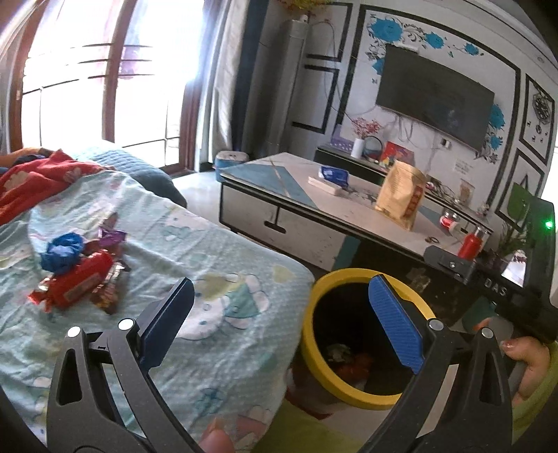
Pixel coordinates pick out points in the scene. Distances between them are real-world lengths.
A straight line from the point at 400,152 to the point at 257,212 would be 177 centimeters long.
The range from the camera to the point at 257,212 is 93 centimeters.
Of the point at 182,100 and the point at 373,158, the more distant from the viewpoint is the point at 373,158.
